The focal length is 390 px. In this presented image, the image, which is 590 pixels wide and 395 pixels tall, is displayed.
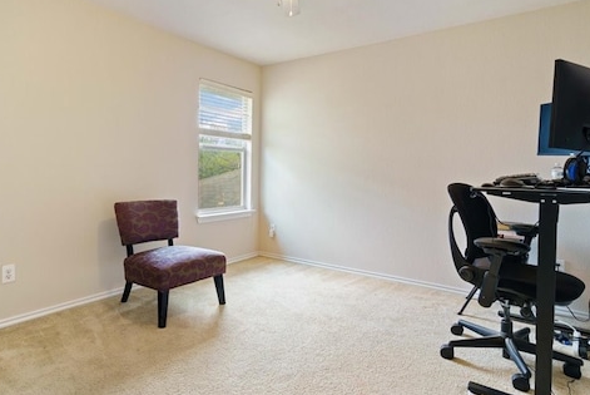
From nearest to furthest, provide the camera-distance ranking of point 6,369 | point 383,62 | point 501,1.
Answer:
point 6,369, point 501,1, point 383,62

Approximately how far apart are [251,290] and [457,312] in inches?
65.3

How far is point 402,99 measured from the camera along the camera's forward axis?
380 cm

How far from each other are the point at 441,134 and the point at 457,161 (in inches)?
11.0

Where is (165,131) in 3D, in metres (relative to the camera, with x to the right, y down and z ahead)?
(-1.25, -0.64, 3.60)

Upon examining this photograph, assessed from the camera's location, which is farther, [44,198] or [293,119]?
[293,119]

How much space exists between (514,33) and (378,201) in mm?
1832

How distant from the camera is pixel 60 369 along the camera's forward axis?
80.1 inches

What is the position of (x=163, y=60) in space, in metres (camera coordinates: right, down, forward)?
(-1.26, -1.30, 3.52)

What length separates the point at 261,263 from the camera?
4.44 metres

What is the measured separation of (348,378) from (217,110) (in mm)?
3067

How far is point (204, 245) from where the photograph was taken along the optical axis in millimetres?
4091

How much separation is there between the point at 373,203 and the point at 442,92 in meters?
1.23

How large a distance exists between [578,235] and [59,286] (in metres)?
3.91

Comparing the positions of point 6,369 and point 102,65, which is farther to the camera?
point 102,65

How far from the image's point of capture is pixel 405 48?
3752 millimetres

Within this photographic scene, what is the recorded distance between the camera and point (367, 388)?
79.2 inches

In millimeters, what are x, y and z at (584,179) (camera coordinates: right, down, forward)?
(1508, -100, 2158)

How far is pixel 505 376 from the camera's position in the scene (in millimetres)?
2179

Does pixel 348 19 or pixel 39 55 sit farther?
pixel 348 19

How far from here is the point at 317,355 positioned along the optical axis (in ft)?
7.64

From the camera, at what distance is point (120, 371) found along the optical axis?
80.3 inches

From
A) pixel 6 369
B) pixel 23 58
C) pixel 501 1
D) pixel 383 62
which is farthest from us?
pixel 383 62
